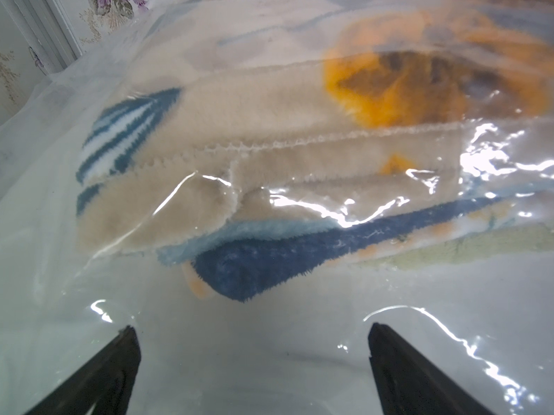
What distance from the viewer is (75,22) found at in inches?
11.90

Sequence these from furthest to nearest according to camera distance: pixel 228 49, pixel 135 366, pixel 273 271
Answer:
pixel 273 271 > pixel 228 49 > pixel 135 366

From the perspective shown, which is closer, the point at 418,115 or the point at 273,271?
the point at 418,115

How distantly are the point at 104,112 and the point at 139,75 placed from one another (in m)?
0.024

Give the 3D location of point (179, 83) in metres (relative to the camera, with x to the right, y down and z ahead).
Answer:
(-0.044, -0.052, 0.101)

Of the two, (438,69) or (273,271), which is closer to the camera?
(438,69)

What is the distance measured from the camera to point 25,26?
271mm

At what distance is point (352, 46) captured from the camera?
10.1 cm

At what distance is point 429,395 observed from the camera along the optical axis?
69mm

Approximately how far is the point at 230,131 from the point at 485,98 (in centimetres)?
9.4

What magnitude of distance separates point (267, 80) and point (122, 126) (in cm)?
6.6

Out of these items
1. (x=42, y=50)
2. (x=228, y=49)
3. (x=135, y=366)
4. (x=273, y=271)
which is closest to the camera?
(x=135, y=366)

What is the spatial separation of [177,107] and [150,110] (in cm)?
1.3

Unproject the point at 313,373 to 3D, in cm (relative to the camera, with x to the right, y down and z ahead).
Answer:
(2.2, 9.7, 15.1)

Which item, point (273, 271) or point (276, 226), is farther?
point (273, 271)

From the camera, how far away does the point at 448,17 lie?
11.2 centimetres

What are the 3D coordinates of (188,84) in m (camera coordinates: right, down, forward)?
(-0.039, -0.050, 0.099)

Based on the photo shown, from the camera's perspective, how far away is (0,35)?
0.830ft

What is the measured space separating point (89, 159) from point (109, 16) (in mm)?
351

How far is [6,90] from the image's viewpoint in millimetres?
270

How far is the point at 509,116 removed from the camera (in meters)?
0.091

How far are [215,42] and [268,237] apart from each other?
96 mm

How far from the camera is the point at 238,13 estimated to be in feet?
0.441
